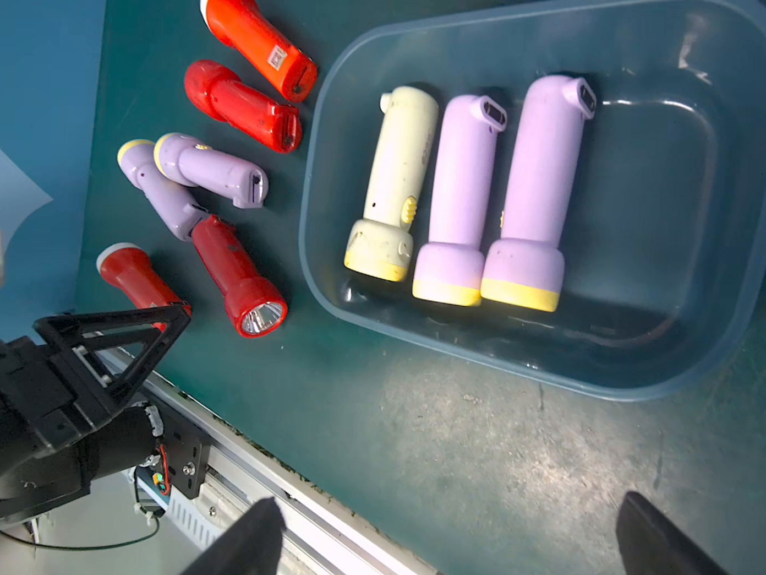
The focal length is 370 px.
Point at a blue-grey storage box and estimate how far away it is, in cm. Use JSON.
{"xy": [693, 70], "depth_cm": 18.5}
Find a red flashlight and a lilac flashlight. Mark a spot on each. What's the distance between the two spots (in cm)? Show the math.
Red flashlight: pixel (234, 104), depth: about 32.1 cm
Lilac flashlight: pixel (524, 260), depth: about 20.3 cm
Gap across the image: about 26.5 cm
Depth gap = 32.1 - 20.3 = 11.8 cm
Total distance = sqrt(gap across the image^2 + depth gap^2) = sqrt(26.5^2 + 11.8^2) = 29.0 cm
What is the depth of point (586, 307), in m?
0.23
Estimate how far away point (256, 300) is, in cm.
31.7
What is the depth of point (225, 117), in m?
0.33
